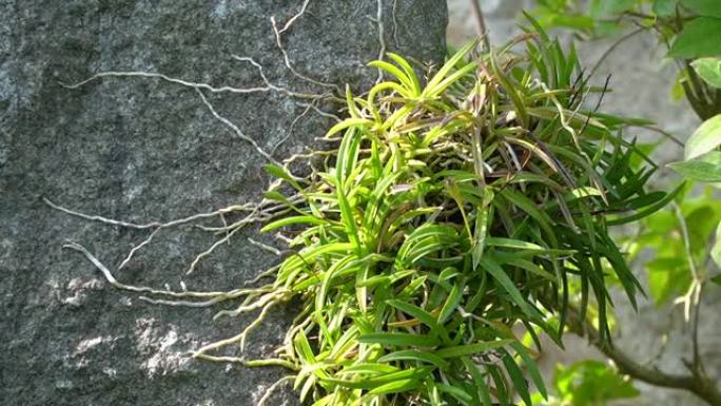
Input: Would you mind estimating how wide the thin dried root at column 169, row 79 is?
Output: 3 millimeters
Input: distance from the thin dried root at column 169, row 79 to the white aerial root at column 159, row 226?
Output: 96 millimeters
